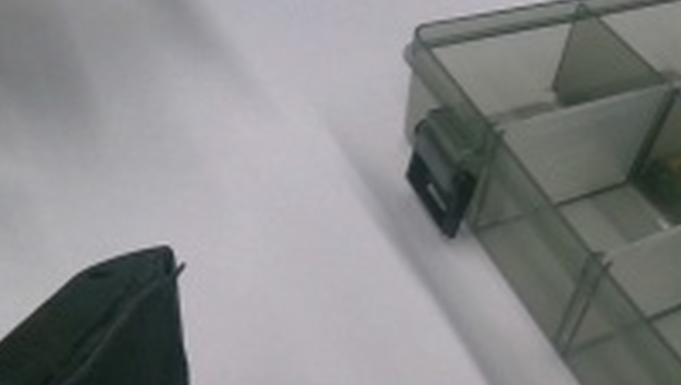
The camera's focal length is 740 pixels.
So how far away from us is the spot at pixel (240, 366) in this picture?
19.2 cm or so.

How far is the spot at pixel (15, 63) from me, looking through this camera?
It's roughly 27.5 cm from the lens.

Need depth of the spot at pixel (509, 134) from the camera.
19.9 cm, roughly.

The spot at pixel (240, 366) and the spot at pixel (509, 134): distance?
9.4 cm or so.

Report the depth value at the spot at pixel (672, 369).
The depth is 14.7 cm.

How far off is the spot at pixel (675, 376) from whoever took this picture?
The spot at pixel (675, 376) sits about 14.6 cm away.

